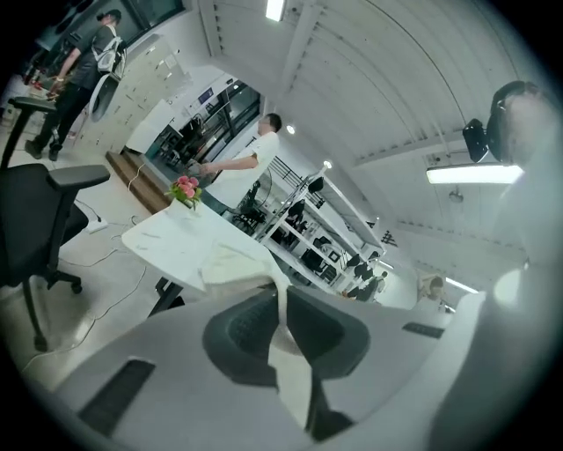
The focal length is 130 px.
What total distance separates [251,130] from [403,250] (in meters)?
8.27

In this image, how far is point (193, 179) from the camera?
0.39 meters

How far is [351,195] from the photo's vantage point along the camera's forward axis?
235.35 inches

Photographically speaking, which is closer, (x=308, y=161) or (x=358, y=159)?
(x=358, y=159)

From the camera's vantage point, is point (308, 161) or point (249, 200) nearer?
point (249, 200)

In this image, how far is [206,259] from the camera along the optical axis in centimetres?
37.0

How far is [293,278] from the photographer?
2.64 meters

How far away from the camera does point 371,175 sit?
233.4cm

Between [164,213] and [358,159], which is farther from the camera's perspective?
[358,159]

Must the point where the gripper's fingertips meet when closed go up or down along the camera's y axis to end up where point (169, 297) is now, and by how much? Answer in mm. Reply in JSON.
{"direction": "down", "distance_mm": 210}

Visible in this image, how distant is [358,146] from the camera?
198.1 centimetres

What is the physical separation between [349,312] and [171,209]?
52.0 cm

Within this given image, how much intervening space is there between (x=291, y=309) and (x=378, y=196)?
3338 mm

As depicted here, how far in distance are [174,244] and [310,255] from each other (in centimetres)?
305.6

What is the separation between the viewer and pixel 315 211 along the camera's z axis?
5.975 feet

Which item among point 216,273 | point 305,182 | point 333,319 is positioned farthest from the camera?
point 305,182

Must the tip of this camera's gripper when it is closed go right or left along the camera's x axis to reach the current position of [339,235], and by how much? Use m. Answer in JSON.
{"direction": "right", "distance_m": 0.909}

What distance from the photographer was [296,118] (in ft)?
6.67

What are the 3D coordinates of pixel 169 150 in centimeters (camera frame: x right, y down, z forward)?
(-282.3, -184.3, 255.3)

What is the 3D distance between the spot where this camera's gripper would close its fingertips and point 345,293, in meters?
2.84

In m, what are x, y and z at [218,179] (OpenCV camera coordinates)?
(-0.514, -0.361, 1.024)

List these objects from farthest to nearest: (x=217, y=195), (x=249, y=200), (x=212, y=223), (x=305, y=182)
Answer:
(x=305, y=182) > (x=249, y=200) > (x=217, y=195) > (x=212, y=223)

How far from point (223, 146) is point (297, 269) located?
255.27 inches

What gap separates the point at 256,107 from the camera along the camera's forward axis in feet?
17.06

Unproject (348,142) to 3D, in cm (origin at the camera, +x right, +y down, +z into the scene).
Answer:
(124.5, -146.4, 205.7)

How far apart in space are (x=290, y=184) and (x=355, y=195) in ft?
11.73

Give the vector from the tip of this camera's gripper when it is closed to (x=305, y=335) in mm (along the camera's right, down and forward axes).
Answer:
(9, 24, -36)
